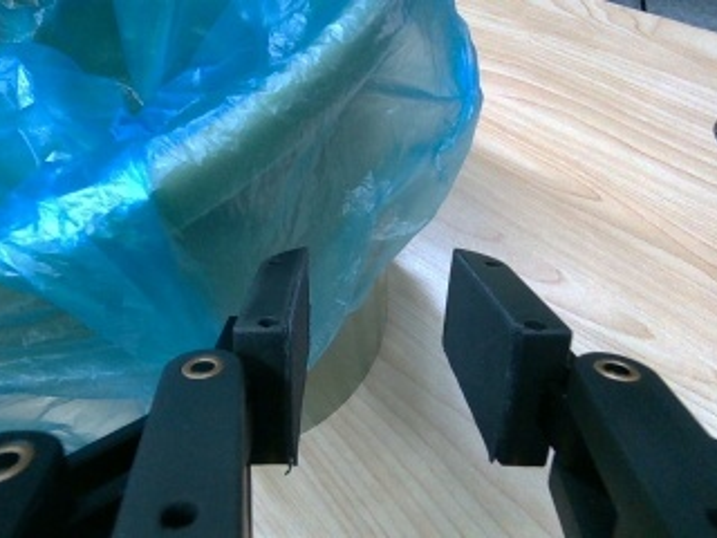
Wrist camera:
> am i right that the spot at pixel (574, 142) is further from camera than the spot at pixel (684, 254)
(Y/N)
Y
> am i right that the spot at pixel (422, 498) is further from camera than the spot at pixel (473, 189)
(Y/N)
N
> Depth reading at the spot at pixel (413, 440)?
24.1 cm
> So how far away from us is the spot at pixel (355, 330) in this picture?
24.9 cm
